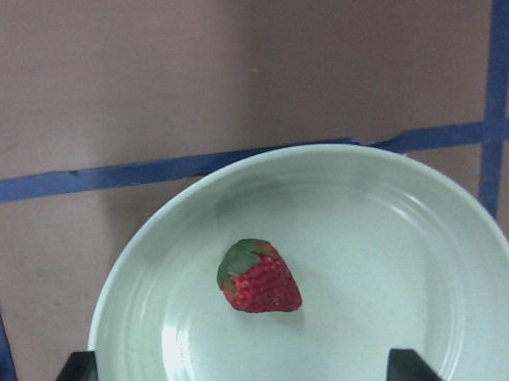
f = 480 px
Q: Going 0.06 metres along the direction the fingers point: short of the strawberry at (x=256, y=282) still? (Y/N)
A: N.
